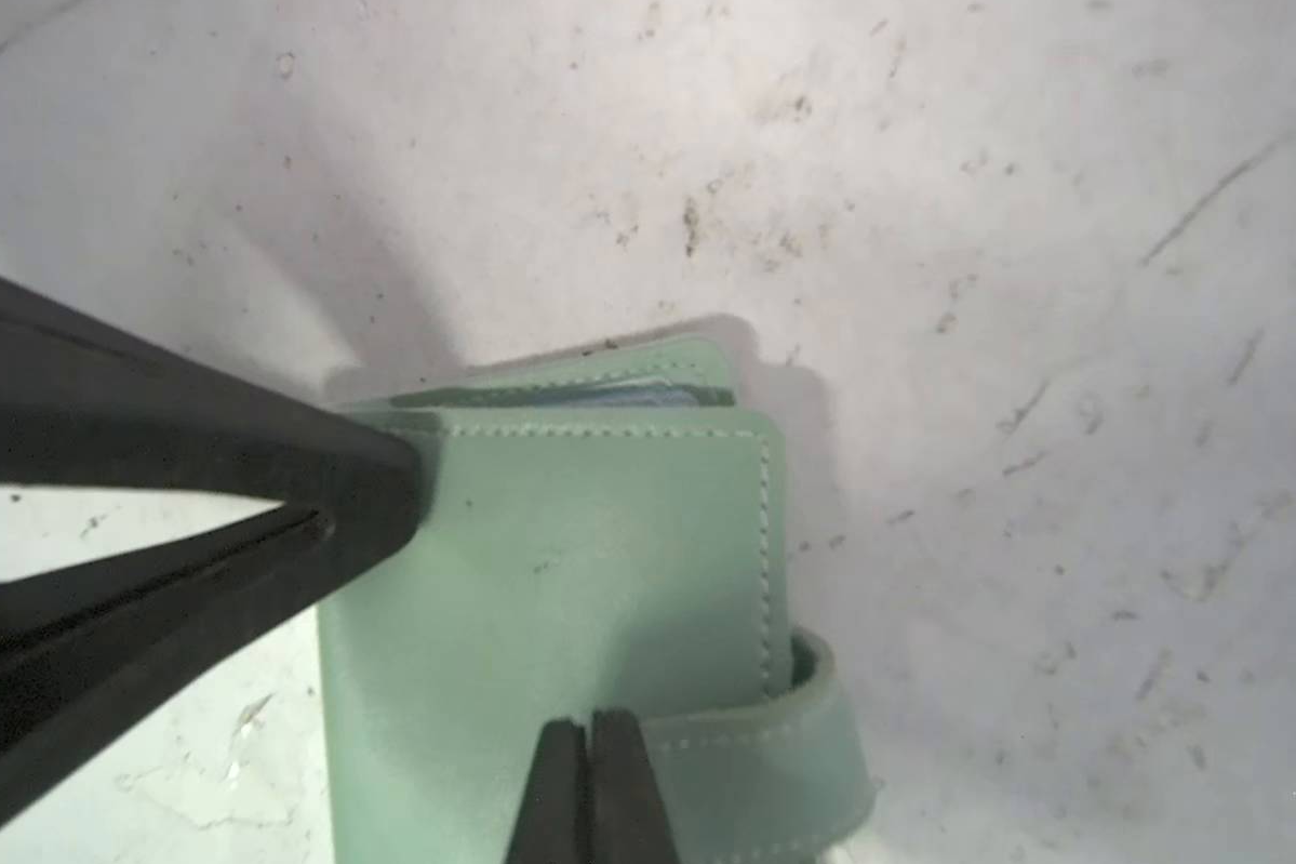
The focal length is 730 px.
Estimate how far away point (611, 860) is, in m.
0.069
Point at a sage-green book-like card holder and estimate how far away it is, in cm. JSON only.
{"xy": [585, 582], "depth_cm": 10.8}
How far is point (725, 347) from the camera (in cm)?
11.1
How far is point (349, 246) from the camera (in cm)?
12.7
